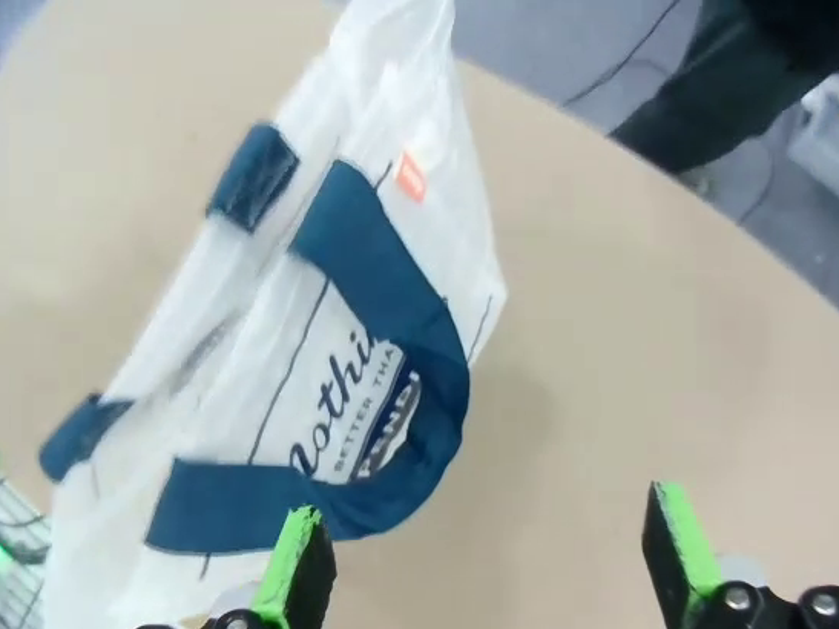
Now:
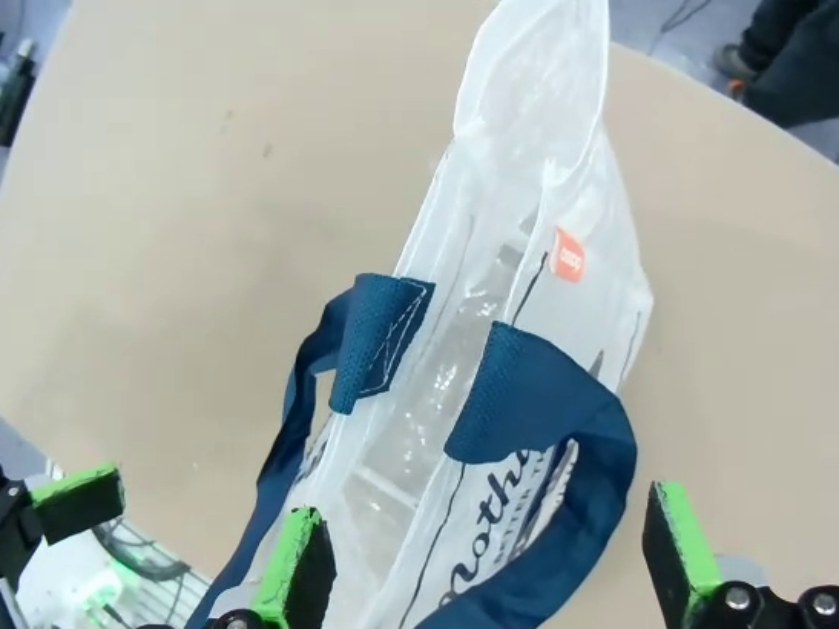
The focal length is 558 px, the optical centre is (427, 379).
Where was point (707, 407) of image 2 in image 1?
[562, 402]
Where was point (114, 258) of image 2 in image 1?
[39, 223]
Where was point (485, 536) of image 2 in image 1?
[325, 429]
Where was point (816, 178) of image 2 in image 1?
[675, 207]
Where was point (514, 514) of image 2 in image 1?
[355, 421]
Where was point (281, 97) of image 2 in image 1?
[213, 100]
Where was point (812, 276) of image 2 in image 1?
[666, 291]
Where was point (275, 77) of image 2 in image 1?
[211, 82]
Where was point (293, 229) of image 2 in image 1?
[202, 212]
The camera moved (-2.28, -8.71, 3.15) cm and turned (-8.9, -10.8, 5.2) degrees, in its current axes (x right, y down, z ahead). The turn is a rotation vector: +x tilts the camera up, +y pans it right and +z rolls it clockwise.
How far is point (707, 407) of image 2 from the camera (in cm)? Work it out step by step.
Same point in image 1: (562, 402)
Lens distortion: too large to triangulate
Estimated depth ≈ 40.3 cm
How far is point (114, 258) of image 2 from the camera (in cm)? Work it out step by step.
Same point in image 1: (39, 223)
Lens distortion: too large to triangulate
Estimated depth ≈ 47.6 cm
